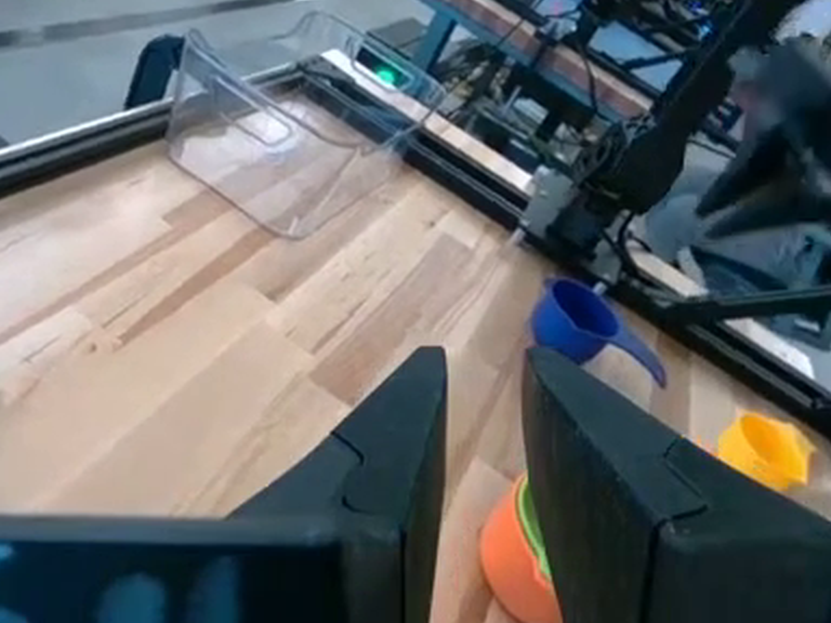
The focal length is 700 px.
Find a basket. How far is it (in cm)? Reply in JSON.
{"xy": [297, 165], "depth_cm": 54.4}
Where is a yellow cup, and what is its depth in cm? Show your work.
Location: (762, 446)
Opposite edges: (730, 427), (809, 472)
Size in the image = √((809 − 730)² + (472 − 427)²) = 91 px
Actual size ≈ 7.7 cm
Distance from the camera = focal length × actual size ÷ size in the image = 700 × 7.7 ÷ 91 = 59.2 cm
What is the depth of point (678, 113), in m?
0.679
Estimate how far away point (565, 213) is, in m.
0.792
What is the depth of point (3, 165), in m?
0.474
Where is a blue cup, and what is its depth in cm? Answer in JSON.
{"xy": [576, 325], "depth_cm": 60.7}
